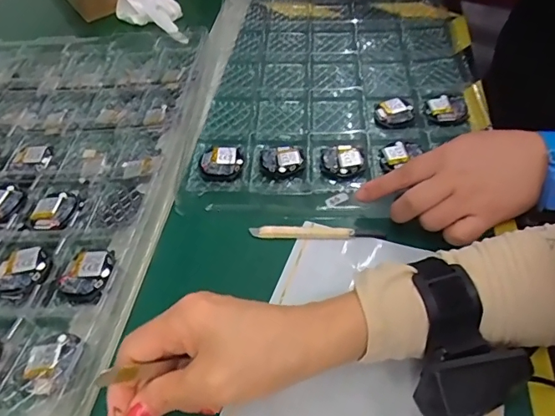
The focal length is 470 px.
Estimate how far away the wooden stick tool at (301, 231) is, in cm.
39.9
